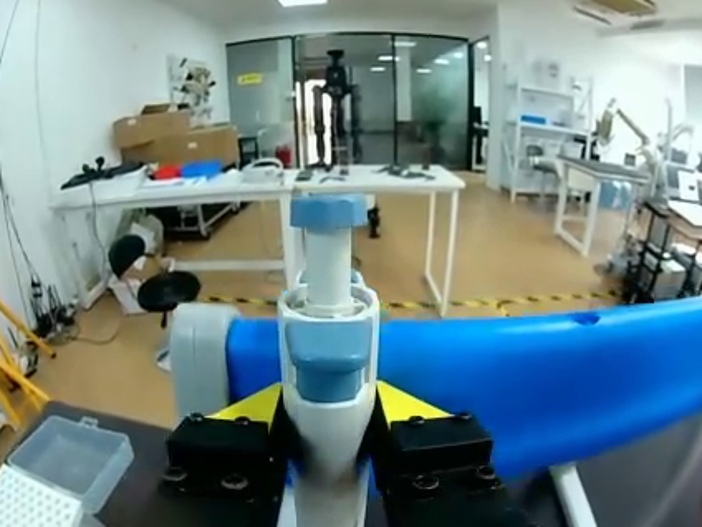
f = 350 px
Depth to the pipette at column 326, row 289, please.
95 millimeters
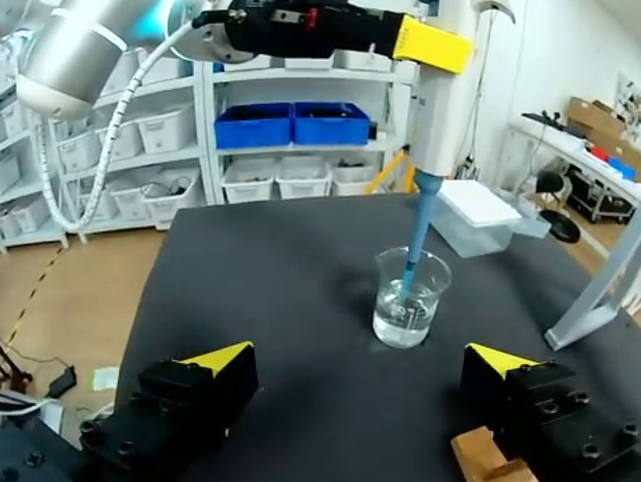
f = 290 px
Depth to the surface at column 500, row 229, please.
372 millimeters
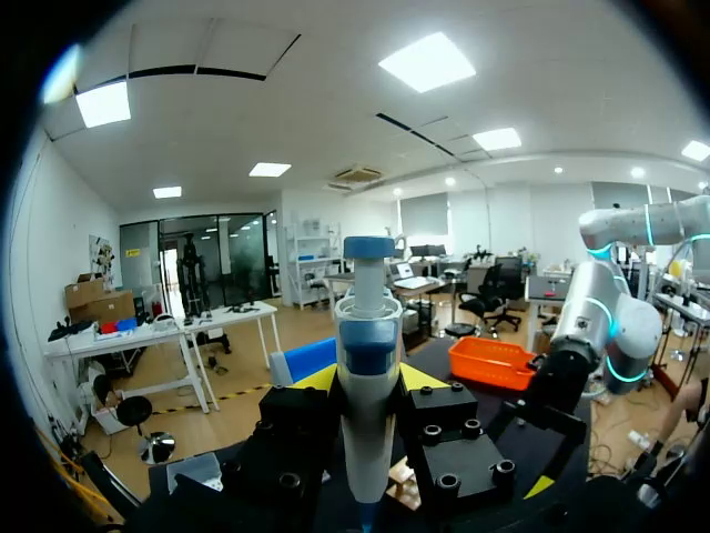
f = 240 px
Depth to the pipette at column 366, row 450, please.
83 millimeters
